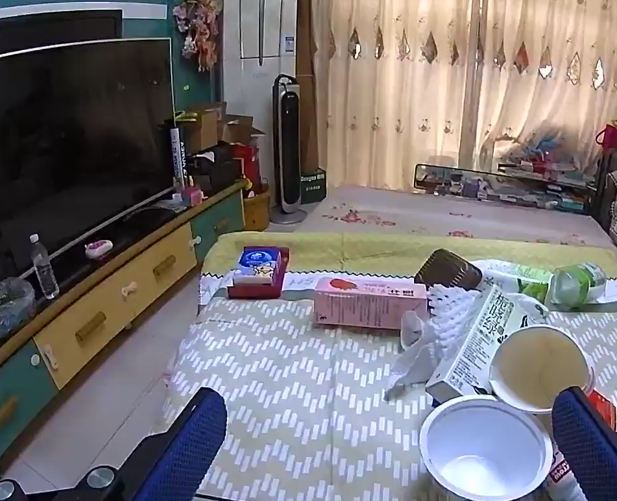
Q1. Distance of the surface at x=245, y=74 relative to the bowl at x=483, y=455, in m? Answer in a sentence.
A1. The straight-line distance between the bowl at x=483, y=455 and the surface at x=245, y=74 is 2.66 m.

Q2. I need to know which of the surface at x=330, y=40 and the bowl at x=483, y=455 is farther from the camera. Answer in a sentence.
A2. Looking at the surface at x=330, y=40 and the bowl at x=483, y=455, the one further back is the surface at x=330, y=40.

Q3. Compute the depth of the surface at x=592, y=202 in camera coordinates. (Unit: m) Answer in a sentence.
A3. The camera sees the surface at x=592, y=202 at a depth of 2.15 m.

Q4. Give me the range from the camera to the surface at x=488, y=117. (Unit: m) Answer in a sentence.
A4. In camera coordinates, the surface at x=488, y=117 has a depth of 2.65 m.

